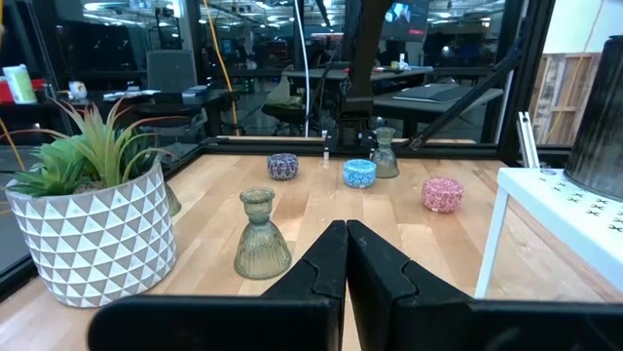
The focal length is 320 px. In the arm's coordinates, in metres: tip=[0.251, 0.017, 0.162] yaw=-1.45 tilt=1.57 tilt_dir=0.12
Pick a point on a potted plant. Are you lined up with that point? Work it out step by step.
Potted plant: at (90, 205)
Going straight down, the gripper lands: below the image
Error right in the image ≈ -0.212 m
Error up in the image ≈ 0.158 m
Image right, in the arm's axes = (cos(yaw), sin(yaw)) = (cos(-1.45), sin(-1.45)) = (0.121, -0.993)
Image up, in the arm's axes = (-sin(yaw), cos(yaw)) = (0.993, 0.121)
Move = error right · image right + error up · image up = -0.212 · (0.121, -0.993) + 0.158 · (0.993, 0.121) = (0.131, 0.230) m
Target = tip + move = (0.251, 0.017) + (0.131, 0.230) = (0.382, 0.247) m
Length of the move = √(0.131² + 0.230²) = 0.265 m
Lined up (within 0.02 m)? 0.265 ≥ 0.02, so no
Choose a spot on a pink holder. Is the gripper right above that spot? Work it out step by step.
Pink holder: at (442, 189)
Going straight down, the gripper lands: below the image
Error right in the image ≈ 0.191 m
Error up in the image ≈ 0.365 m
Image right, in the arm's axes = (cos(yaw), sin(yaw)) = (cos(-1.45), sin(-1.45)) = (0.121, -0.993)
Image up, in the arm's axes = (-sin(yaw), cos(yaw)) = (0.993, 0.121)
Move = error right · image right + error up · image up = 0.191 · (0.121, -0.993) + 0.365 · (0.993, 0.121) = (0.386, -0.145) m
Target = tip + move = (0.251, 0.017) + (0.386, -0.145) = (0.637, -0.128) m
Length of the move = √(0.386² + (-0.145)²) = 0.412 m
Lined up (within 0.02 m)? 0.412 ≥ 0.02, so no
